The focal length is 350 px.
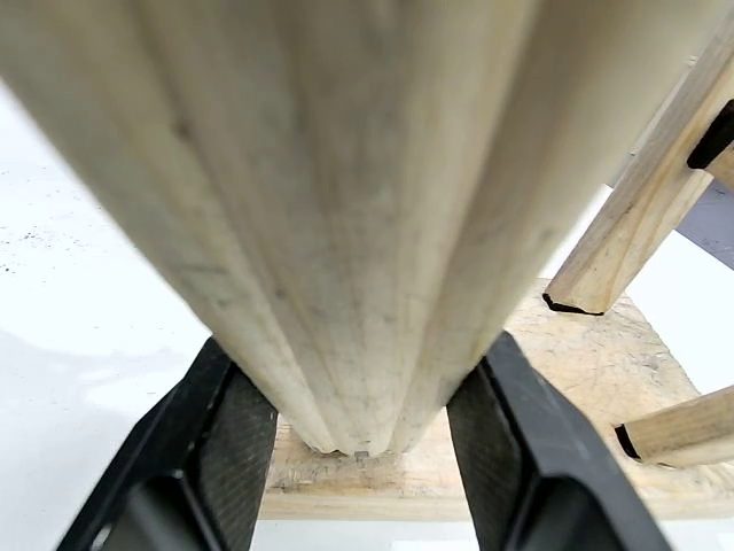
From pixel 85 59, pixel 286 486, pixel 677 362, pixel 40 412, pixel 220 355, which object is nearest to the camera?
pixel 85 59

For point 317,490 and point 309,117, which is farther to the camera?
point 317,490

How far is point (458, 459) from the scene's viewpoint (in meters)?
0.076

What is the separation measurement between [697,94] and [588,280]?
9.8 centimetres

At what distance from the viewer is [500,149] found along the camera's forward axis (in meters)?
0.036

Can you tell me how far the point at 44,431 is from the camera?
0.141m

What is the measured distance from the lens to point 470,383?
68mm

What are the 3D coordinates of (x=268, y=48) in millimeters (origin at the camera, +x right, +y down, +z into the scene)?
(-8, -20, 28)

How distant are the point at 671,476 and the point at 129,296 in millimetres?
273

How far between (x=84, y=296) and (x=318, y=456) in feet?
0.547

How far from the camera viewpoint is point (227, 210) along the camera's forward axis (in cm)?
3.9

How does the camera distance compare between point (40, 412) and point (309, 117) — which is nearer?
point (309, 117)

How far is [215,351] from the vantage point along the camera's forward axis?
0.068 metres

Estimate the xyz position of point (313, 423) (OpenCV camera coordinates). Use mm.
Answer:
(-12, 31, 85)

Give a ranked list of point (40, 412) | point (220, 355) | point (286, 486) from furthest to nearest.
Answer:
point (40, 412)
point (286, 486)
point (220, 355)

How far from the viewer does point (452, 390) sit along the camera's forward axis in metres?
0.074

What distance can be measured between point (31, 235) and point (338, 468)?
0.248 m

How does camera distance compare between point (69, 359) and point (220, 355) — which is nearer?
point (220, 355)

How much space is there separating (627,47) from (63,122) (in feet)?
0.167

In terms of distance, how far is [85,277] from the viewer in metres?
0.201

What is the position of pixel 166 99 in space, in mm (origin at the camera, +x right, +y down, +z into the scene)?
(-17, -18, 31)

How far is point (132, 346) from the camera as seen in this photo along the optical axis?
0.569ft

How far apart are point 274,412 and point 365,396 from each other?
1.01 inches
